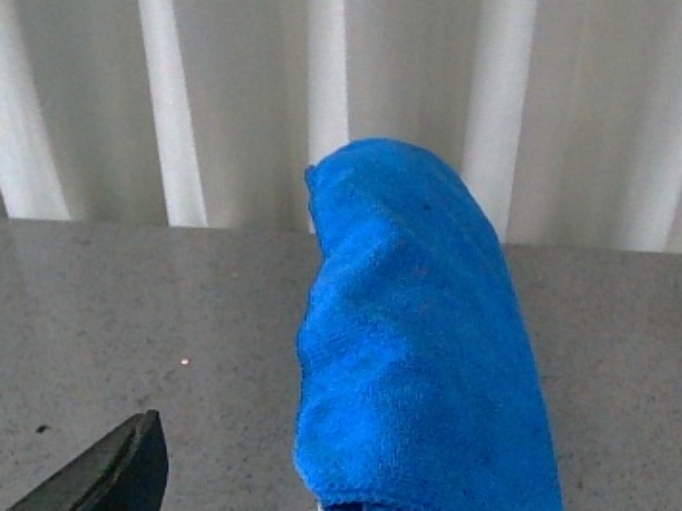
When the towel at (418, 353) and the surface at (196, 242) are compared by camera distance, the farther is the surface at (196, 242).
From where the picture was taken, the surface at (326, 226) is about 44 centimeters away.
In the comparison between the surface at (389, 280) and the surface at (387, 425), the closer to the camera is the surface at (387, 425).
